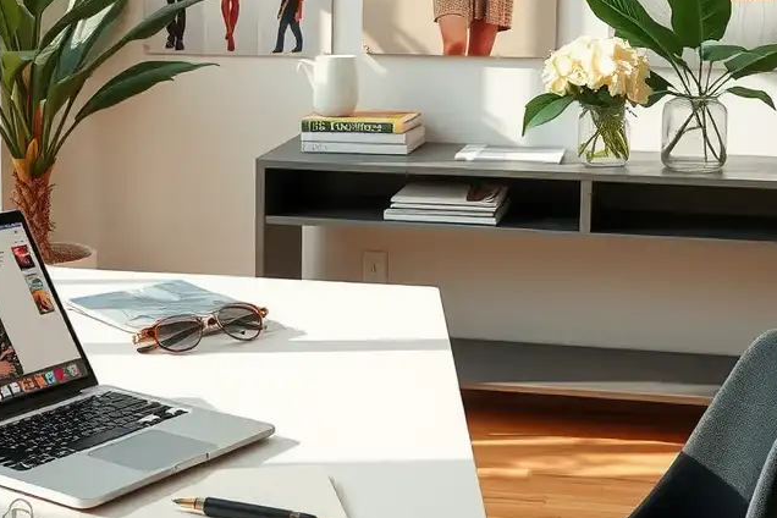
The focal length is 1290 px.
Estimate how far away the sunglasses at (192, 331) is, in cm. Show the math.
Edges: (133, 341), (266, 317)
Actual size ≈ 18.7 cm
Size in the image = √((266 - 133)² + (341 - 317)²) = 135 px
Depth = focal length × actual size / size in the image = 1290 × 18.7 / 135 = 178.7 cm
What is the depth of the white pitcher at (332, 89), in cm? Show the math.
Edges: (328, 54), (328, 117)
Actual size ≈ 18.6 cm
Size in the image = 117 - 54 = 63 px
Depth = focal length × actual size / size in the image = 1290 × 18.6 / 63 = 380.9 cm
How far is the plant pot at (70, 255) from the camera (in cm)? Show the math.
Edges: (52, 254), (97, 257)
Actual size ≈ 13.7 cm
Size in the image = √((97 - 52)² + (257 - 254)²) = 45 px
Depth = focal length × actual size / size in the image = 1290 × 13.7 / 45 = 392.7 cm
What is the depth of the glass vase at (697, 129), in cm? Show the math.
Edges: (693, 99), (693, 171)
Actual size ≈ 19.9 cm
Size in the image = 171 - 99 = 72 px
Depth = focal length × actual size / size in the image = 1290 × 19.9 / 72 = 356.5 cm
